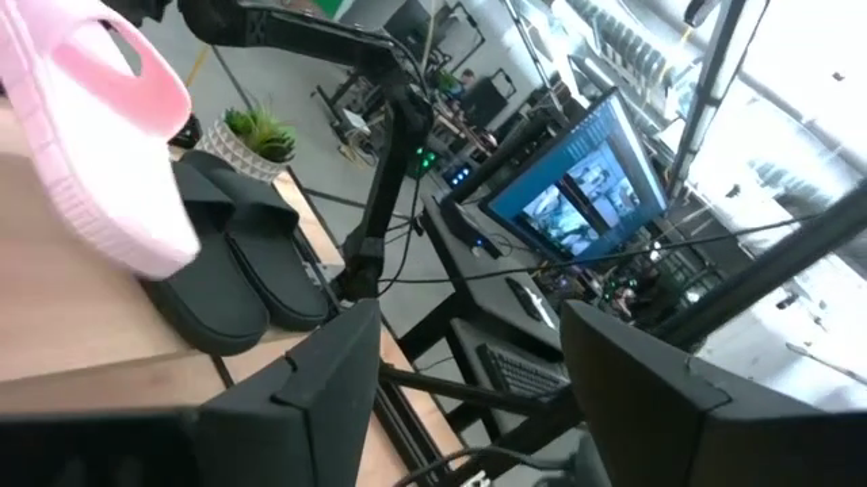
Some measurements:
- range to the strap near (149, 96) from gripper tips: 31 centimeters
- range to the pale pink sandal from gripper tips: 30 centimeters
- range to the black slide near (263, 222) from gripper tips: 42 centimeters
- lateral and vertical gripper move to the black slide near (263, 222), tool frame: left by 20 centimeters, down by 8 centimeters
